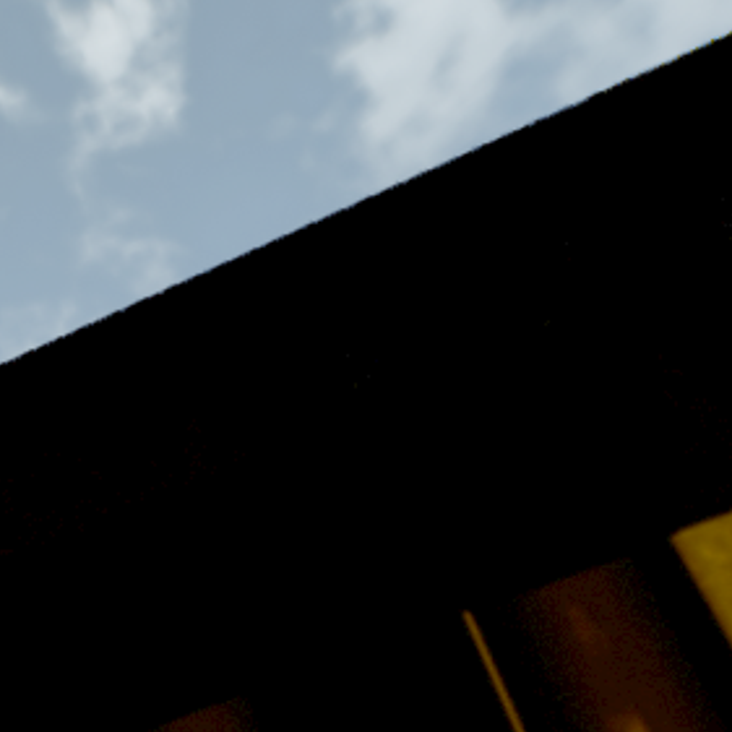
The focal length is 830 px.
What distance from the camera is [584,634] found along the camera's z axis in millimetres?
610

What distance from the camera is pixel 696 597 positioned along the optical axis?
0.60 m

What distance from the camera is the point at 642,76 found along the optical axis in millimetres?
758

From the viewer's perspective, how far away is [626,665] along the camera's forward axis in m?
0.60

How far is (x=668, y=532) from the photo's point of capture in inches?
24.2

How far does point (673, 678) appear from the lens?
23.4 inches

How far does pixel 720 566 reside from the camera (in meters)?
0.60

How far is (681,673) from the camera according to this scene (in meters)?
0.60
